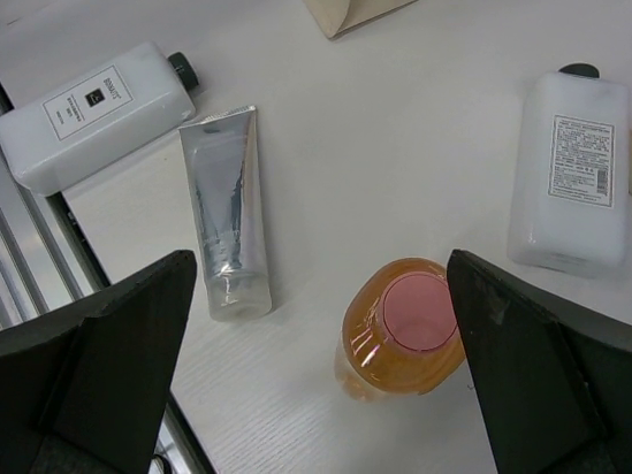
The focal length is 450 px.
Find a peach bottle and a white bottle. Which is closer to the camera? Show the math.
Peach bottle: pixel (401, 346), depth ~ 16.2 cm
White bottle: pixel (101, 116), depth ~ 39.2 cm
Compare the depths: 16.2 < 39.2
Closer: peach bottle
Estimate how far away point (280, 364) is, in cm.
35.5
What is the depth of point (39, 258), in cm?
39.9
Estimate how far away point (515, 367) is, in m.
0.098
